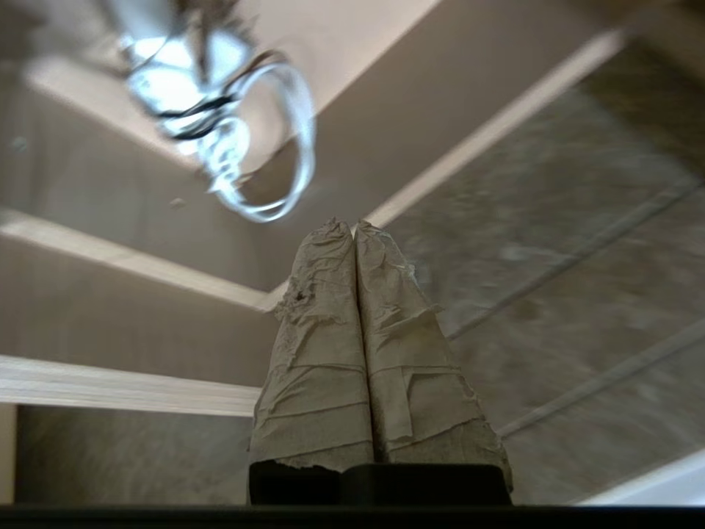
1. I want the one farther from the camera, point (175, 121) or point (11, 110).
point (175, 121)
2. For this image, determine the depth of point (352, 183). Roughly is fine.
15 inches
3. If I drew a straight line from point (602, 339) to point (239, 238), how long would it be? Roughly is fine.
12 inches
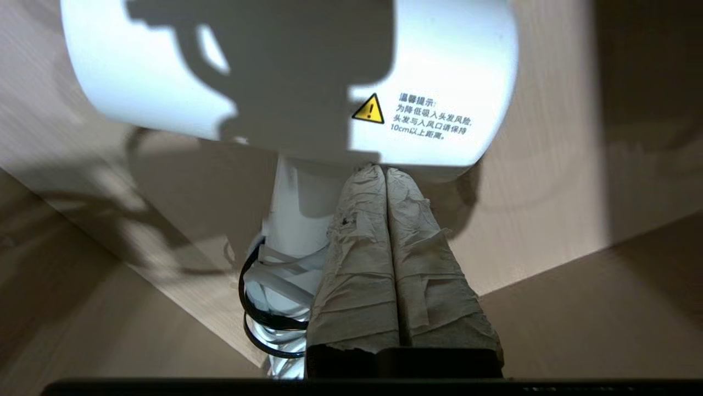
4. I want the one farther from the camera, point (514, 296) or point (287, 103).
point (514, 296)
5. For this image, determine the depth of point (596, 268). Roughly is fine.
10 inches
6. If I drew a straight line from point (363, 86) to point (596, 268), how long would it be? Roughly is fine.
9 inches
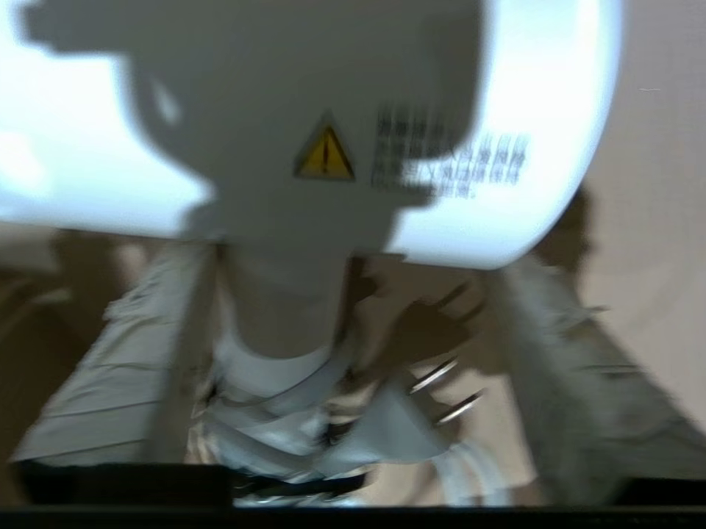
7. I want the one farther from the camera, point (229, 275) or point (621, 160).
point (621, 160)
8. For this image, determine the depth of point (119, 272). Roughly is fine.
7 inches
9. If I drew a straight line from point (293, 338) to point (640, 143), how long would it be? Roughly is fine.
5 inches
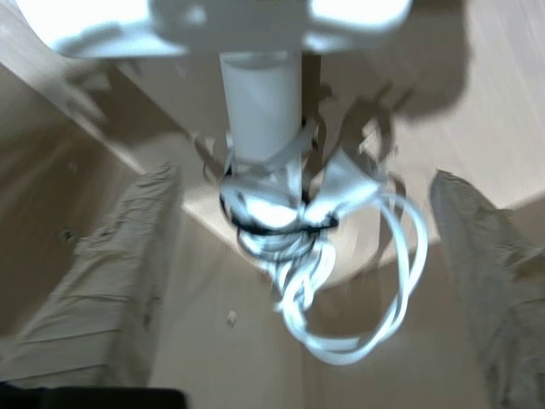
10. I want the one farther from the camera, point (271, 396) or point (382, 88).
point (271, 396)
11. For this image, determine the depth of point (239, 327). Roughly is fine.
11 inches
12. If I drew a straight line from point (199, 285) to point (382, 88), how long would it be? Roughly is fine.
6 inches
